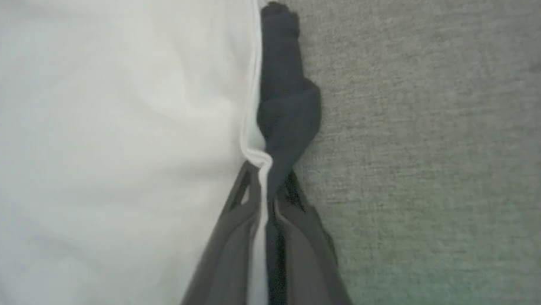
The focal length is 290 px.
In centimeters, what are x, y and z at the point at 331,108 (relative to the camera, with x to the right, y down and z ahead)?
(2.1, -1.6, 10.3)

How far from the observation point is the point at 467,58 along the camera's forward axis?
0.300 feet

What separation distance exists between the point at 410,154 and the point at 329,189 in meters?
0.028

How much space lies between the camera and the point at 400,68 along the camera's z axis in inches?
3.82

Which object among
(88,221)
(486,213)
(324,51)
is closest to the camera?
(486,213)

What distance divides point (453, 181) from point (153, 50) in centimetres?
13.0

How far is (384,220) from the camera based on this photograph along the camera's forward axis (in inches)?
3.74

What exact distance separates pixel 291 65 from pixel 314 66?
0.010 metres

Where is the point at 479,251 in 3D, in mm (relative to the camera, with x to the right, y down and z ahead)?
(60, 28, 85)

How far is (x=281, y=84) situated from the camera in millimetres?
101

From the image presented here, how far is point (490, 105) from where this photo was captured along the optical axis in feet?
0.286

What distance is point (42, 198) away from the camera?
13.4cm

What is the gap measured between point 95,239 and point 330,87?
0.398 ft

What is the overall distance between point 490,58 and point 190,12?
0.113 metres

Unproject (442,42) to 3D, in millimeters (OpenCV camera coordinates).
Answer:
(56, -36, 94)

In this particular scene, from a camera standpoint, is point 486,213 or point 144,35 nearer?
point 486,213

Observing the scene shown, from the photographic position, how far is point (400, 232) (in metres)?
0.093

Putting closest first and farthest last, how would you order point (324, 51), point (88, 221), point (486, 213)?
point (486, 213) < point (324, 51) < point (88, 221)

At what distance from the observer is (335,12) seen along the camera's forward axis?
0.356ft

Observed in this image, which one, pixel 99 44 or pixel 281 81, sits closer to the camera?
pixel 281 81

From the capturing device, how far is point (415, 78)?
0.095 metres

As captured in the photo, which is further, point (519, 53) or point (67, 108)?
point (67, 108)

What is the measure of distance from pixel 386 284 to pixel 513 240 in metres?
0.037
